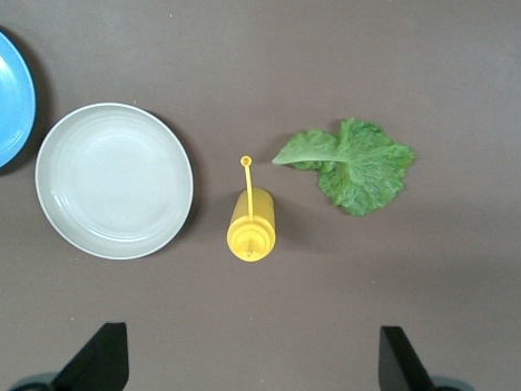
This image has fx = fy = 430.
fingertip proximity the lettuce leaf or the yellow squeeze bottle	The yellow squeeze bottle
